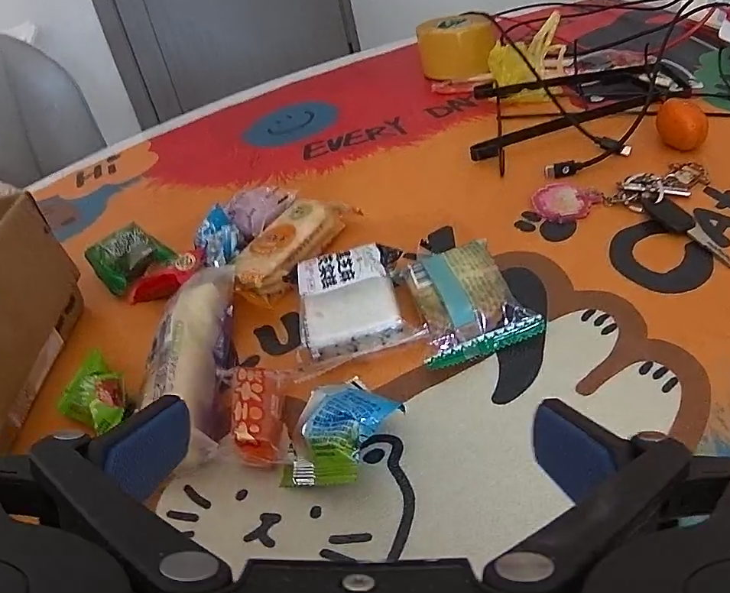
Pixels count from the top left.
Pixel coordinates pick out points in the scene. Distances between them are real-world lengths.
The point at (442,74) and the point at (496,245) sit about 267 millimetres from each other.
From the lens, the point at (496,245) is about 347 millimetres away.
The range from the camera to the point at (202,206) is 453 millimetres.
